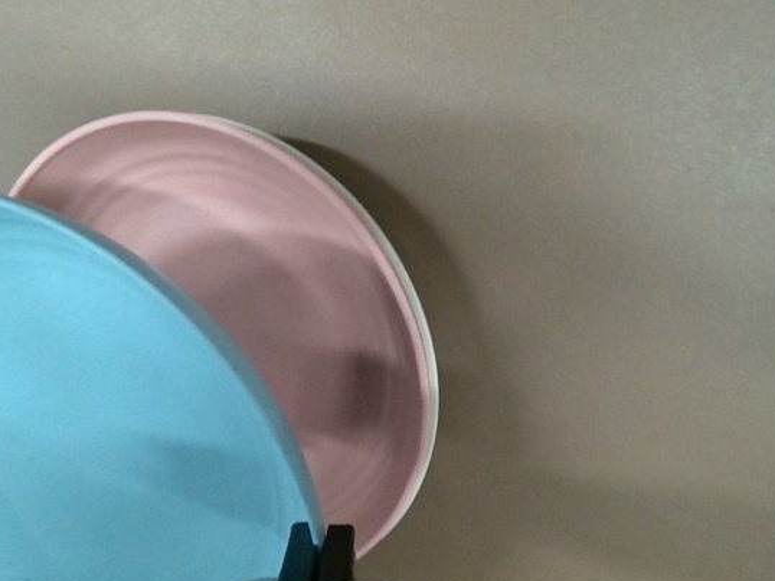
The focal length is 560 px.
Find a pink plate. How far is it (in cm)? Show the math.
Location: (224, 208)
Edge pixels: (108, 118), (429, 454)
Size in pixels = √((429 − 108)² + (454 − 118)²) = 465 px
Physical size ≈ 15.8 cm
Distance = focal length × physical size ÷ size in pixels = 560 × 15.8 ÷ 465 = 19.0 cm
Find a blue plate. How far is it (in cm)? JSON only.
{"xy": [100, 462], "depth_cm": 19.5}
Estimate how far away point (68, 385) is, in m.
0.184
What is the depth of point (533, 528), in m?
0.228
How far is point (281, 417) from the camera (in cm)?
15.8
